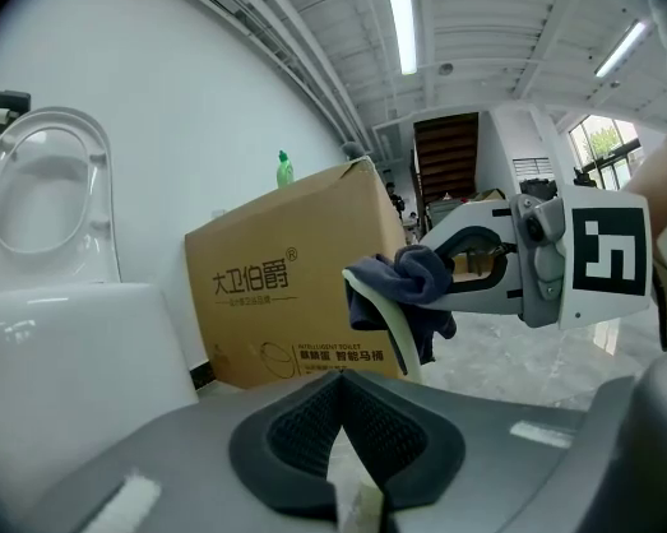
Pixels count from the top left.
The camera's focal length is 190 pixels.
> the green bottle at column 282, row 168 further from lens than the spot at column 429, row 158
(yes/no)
No.
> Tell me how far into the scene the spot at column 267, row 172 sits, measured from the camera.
~129.1cm.
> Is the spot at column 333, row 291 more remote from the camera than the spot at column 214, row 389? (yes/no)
No.
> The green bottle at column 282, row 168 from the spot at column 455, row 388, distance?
~92.2cm.
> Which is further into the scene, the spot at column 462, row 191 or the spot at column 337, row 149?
The spot at column 462, row 191.
